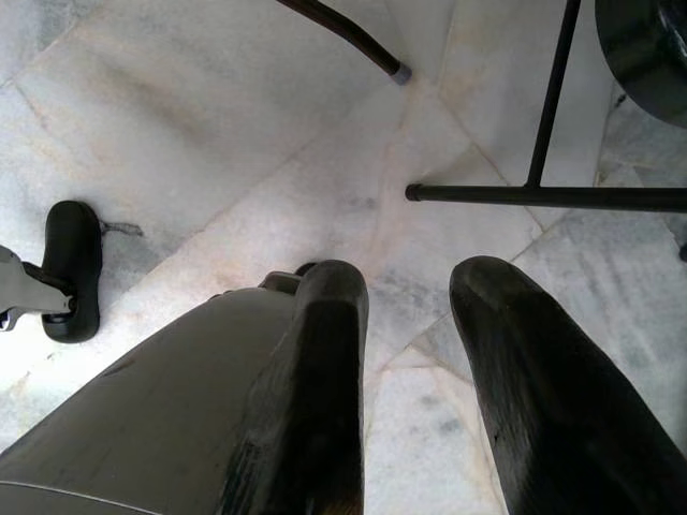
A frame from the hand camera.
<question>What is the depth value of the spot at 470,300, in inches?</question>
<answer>Close to 3.5 in.</answer>
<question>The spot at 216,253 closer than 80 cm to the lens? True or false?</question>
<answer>true</answer>
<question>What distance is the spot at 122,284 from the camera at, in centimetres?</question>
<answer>60.5 cm or so.</answer>
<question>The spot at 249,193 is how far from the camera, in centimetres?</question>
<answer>60.6 cm from the camera.</answer>
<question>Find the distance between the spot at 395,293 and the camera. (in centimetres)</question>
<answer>64.4 cm or so.</answer>
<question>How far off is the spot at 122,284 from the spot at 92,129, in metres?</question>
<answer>I get 0.212 m.</answer>
